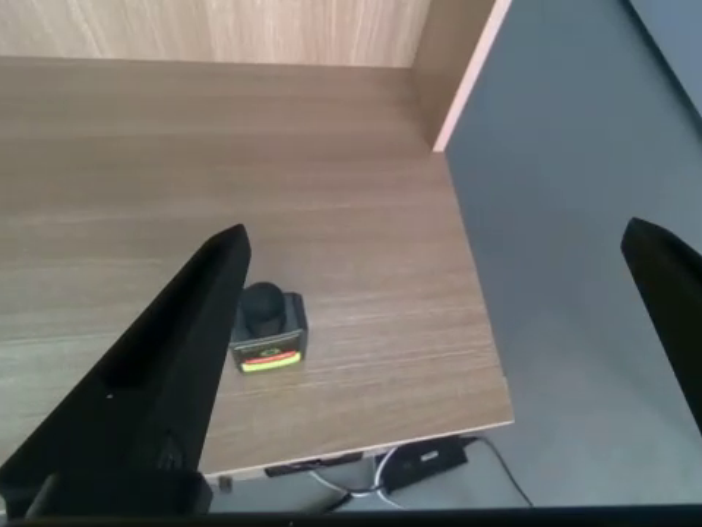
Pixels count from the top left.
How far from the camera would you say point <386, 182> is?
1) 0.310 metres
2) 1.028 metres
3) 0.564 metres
3)
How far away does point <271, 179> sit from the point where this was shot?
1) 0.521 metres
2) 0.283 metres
1)
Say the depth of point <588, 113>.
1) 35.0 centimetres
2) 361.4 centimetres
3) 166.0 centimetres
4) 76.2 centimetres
3)
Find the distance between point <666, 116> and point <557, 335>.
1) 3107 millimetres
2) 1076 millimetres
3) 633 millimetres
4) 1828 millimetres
2)
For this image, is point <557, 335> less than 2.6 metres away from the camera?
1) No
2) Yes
2)
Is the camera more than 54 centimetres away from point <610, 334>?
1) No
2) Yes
2)
